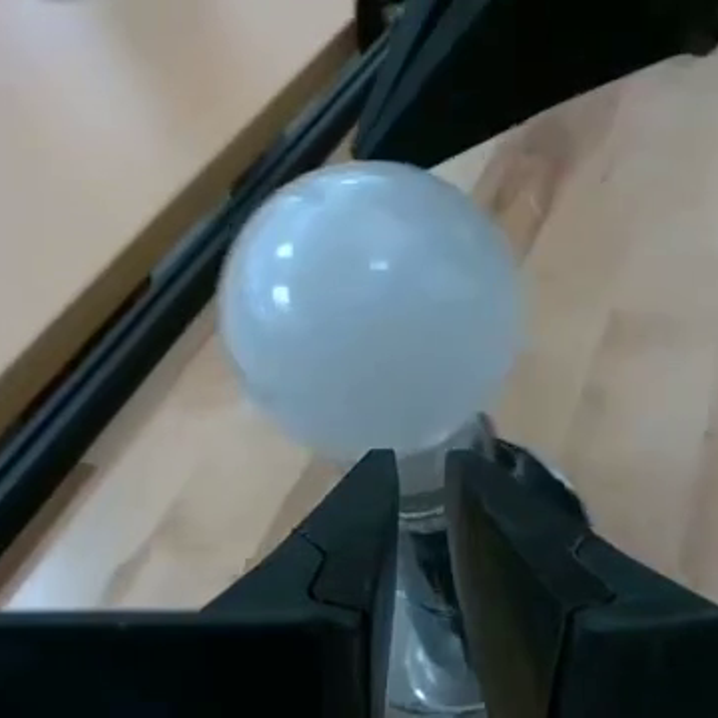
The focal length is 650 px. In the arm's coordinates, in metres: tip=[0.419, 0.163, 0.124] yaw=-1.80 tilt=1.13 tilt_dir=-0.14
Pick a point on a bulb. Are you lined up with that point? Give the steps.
Bulb: at (371, 302)
Spot straight below the gripper: (474, 704)
Gap right in the picture: about -0.004 m
Gap up in the picture: about 0.018 m
Picture right, in the arm's axes = (cos(yaw), sin(yaw)) = (cos(-1.80), sin(-1.80)) = (-0.227, -0.974)
Picture up, in the arm's axes = (-sin(yaw), cos(yaw)) = (0.974, -0.227)
Move = gap right * picture right + gap up * picture up = -0.004 * (-0.227, -0.974) + 0.018 * (0.974, -0.227) = (0.018, 0.000) m
New position = tip + move = (0.419, 0.163) + (0.018, 0.000) = (0.437, 0.163) m
Length of the move = sqrt(0.018^2 + 0.000^2) = 0.018 m
Lined up (within 0.02 m)? 0.018 < 0.02, so yes
